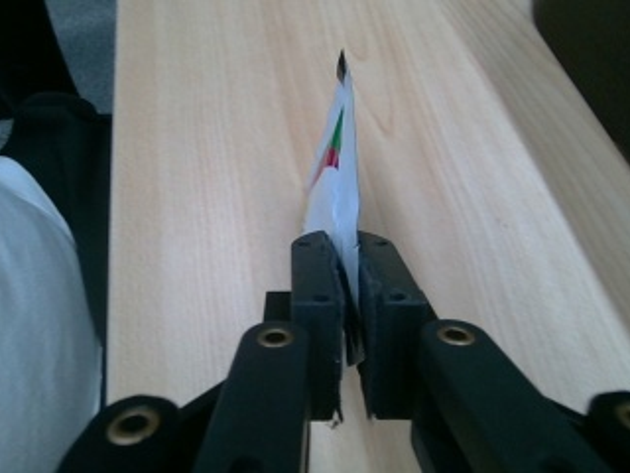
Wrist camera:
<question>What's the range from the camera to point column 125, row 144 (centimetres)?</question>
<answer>20.2cm.</answer>
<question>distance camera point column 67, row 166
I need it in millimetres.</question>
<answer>276mm.</answer>
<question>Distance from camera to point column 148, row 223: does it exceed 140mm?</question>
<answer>Yes.</answer>
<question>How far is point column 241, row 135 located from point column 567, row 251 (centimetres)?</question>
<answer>14.2cm.</answer>
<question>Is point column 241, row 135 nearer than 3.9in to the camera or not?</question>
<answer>No.</answer>
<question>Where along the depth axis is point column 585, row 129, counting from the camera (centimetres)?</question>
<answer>18.1cm.</answer>
